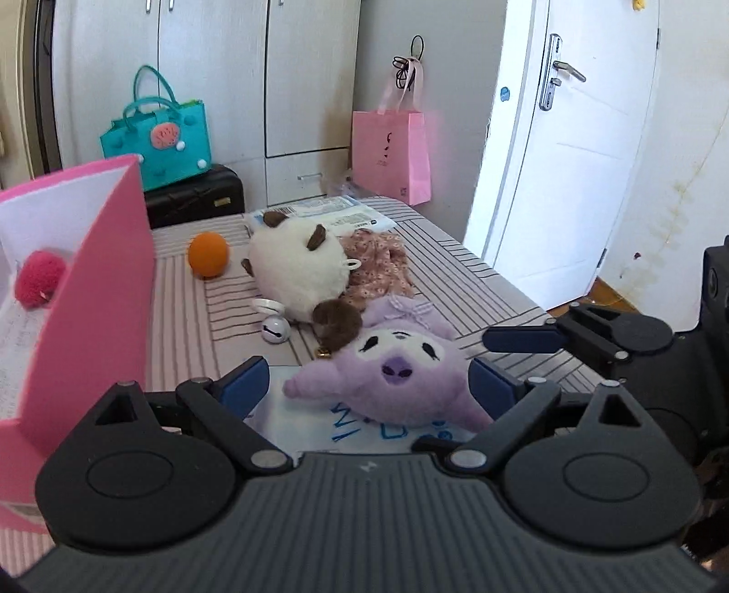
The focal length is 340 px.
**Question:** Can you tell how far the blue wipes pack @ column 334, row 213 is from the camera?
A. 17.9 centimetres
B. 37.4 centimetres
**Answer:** B

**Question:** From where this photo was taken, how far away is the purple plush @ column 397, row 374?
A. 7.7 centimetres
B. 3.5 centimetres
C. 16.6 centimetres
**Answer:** C

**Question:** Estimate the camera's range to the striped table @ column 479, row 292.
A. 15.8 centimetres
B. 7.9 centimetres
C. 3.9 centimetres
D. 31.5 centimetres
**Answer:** D

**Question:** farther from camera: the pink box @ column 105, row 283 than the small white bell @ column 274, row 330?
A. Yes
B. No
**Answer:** B

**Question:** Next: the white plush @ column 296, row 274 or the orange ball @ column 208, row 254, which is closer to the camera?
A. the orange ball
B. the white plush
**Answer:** B

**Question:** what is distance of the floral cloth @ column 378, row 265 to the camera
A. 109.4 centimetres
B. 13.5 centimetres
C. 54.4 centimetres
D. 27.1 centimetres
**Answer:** D

